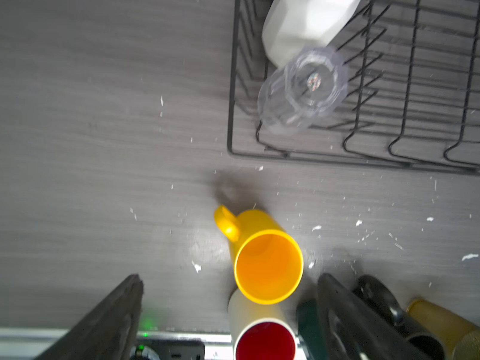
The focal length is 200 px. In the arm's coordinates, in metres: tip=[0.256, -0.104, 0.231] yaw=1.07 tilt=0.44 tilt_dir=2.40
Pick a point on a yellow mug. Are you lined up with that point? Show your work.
Yellow mug: at (265, 250)
Spot straight below the gripper: (209, 203)
Offset right in the image ≈ 0.082 m
Offset up in the image ≈ -0.066 m
Image right, in the arm's axes = (cos(yaw), sin(yaw)) = (cos(1.07), sin(1.07)) = (0.480, 0.877)
Image up, in the arm's axes = (-sin(yaw), cos(yaw)) = (-0.877, 0.480)
Move = offset right × image right + offset up × image up = 0.082 × (0.480, 0.877) + (-0.066) × (-0.877, 0.480) = (0.097, 0.040) m
Target = tip + move = (0.256, -0.104) + (0.097, 0.040) = (0.353, -0.064) m
Length of the move = √(0.097² + 0.040²) = 0.105 m
Lined up (within 0.02 m)? 0.105 ≥ 0.02, so no
